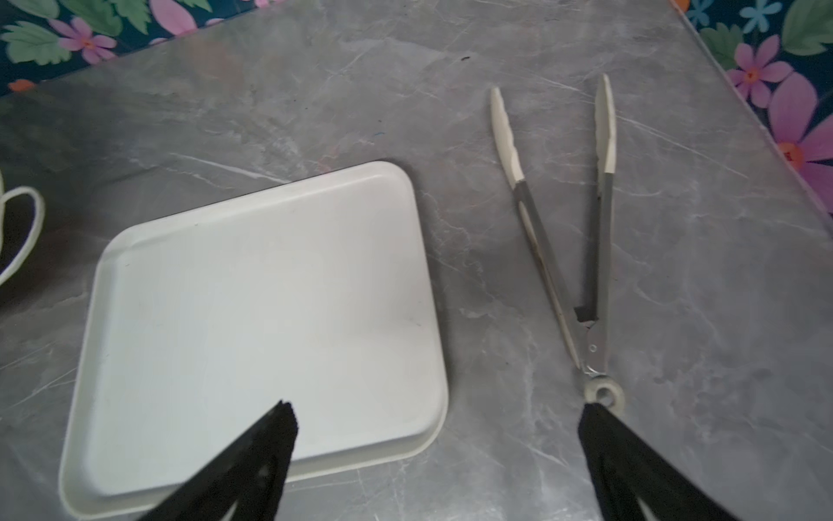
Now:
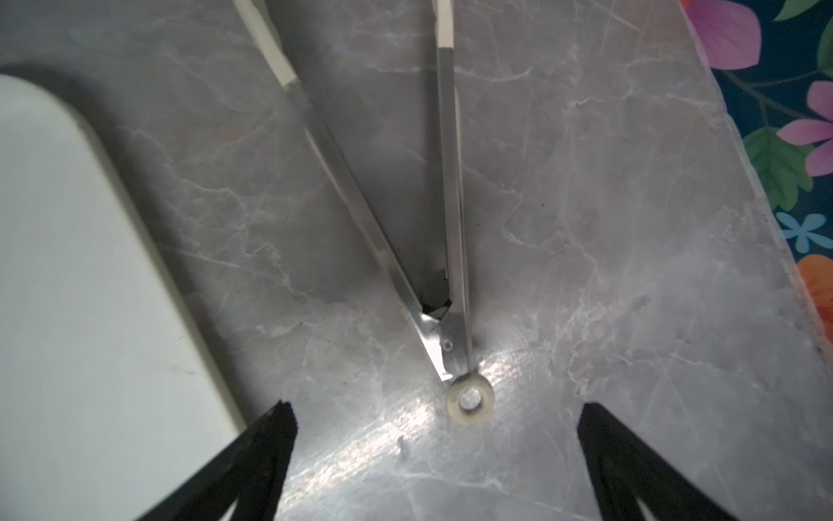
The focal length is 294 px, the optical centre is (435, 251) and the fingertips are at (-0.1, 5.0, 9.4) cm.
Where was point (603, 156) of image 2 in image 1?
[720, 253]
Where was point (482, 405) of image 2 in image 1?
[614, 403]
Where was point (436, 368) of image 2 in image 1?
[579, 365]
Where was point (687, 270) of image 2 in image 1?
[811, 359]
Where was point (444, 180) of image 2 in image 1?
[600, 242]
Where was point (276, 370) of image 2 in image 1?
[465, 339]
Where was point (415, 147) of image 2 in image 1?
[577, 225]
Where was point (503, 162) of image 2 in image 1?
[637, 243]
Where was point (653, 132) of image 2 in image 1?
[765, 243]
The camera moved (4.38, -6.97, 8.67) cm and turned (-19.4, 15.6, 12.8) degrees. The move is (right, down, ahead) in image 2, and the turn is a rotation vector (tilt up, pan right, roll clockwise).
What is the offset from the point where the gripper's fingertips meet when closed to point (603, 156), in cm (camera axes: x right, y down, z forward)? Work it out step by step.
In image 1: (720, 253)
Lens distortion: small, but non-square pixels can throw off triangulation
Depth by eye ≈ 15.9 cm
Right of the camera ≈ 9.1 cm
Down from the camera ≈ -4.9 cm
From the fingertips = (right, down, depth) - fingertips = (9.1, -4.9, 15.9) - (-0.1, 5.0, 9.4) = (9.2, -9.9, 6.5) cm
Would closing now pinch that exact spot? no
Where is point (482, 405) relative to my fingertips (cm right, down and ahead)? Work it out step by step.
In image 1: (614, 403)
Lens distortion: small
Without the rotation = (614, 403) rotated by (19.4, -15.6, -12.8) degrees = (521, 256)
Parallax in y = 256 - 405 = -149 px
Pixels from centre = 256 - 251 = 5 px
Depth = (focal length · move down - pixels from centre · move ahead) / parallax = (294 · (-6.97) - 5 · 8.67) / (-149) = (-2049.18 - 43.35) / (-149) = -2092.53 / (-149) = 14.0 cm
Right of the camera ≈ 2.2 cm
Down from the camera ≈ 6.9 cm
From the fingertips = (right, down, depth) - fingertips = (2.2, 6.9, 14.0) - (-0.1, 5.0, 9.4) = (2.3, 1.9, 4.6) cm
Would closing now pinch that exact spot? no
